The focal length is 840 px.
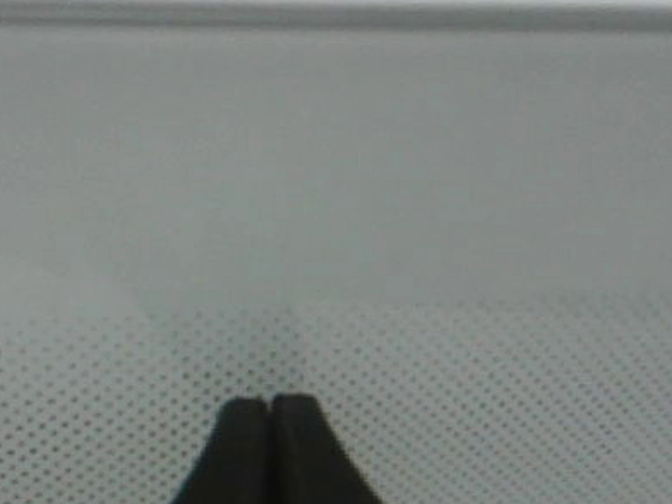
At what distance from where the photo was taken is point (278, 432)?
0.10 metres

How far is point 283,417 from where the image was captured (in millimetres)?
110

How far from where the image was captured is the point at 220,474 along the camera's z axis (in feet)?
0.31

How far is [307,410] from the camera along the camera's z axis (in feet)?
0.37
